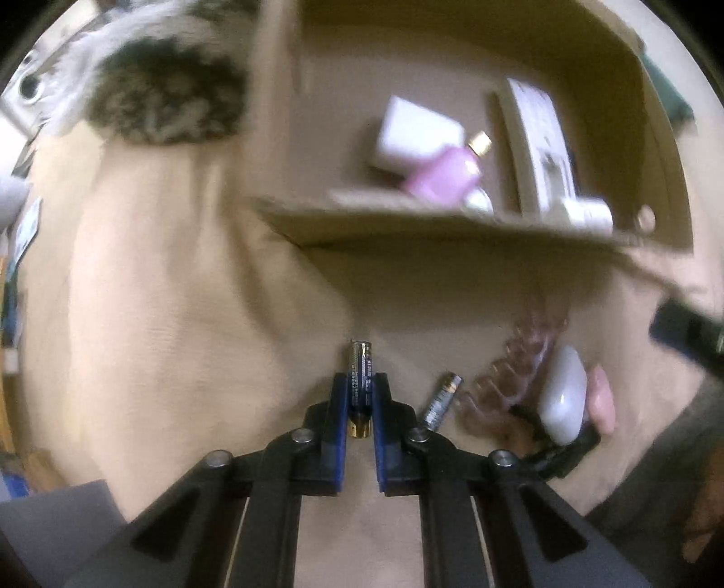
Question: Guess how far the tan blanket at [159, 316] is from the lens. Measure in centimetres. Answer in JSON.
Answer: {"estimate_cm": 11.7}

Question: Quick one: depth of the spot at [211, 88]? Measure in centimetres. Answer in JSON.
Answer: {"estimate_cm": 12.3}

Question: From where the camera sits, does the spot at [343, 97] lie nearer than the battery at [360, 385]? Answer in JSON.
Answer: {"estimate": false}

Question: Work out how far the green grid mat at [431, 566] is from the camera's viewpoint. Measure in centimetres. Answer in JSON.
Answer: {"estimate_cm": null}

